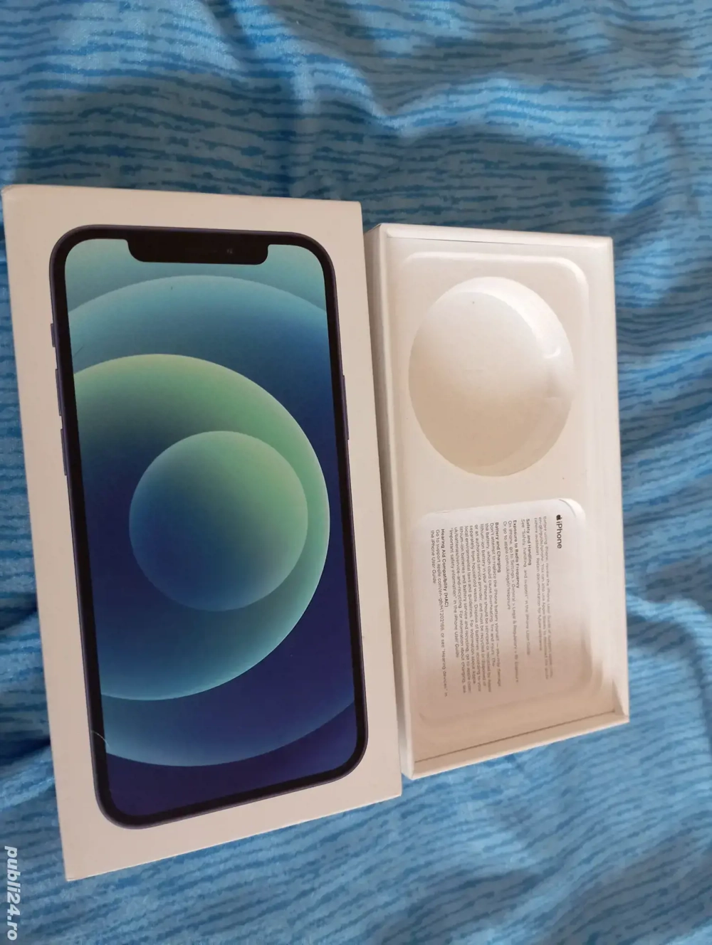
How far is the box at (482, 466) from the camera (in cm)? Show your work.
Endpoints: (489, 229), (519, 750)
Physical size: about 16.8 cm
Size in pixels = sqrt((519 - 489)^2 + (750 - 229)^2) = 522 px
Focal length: about 770 px
Distance from the camera = focal length * physical size / size in pixels = 770 * 16.8 / 522 = 24.8 cm
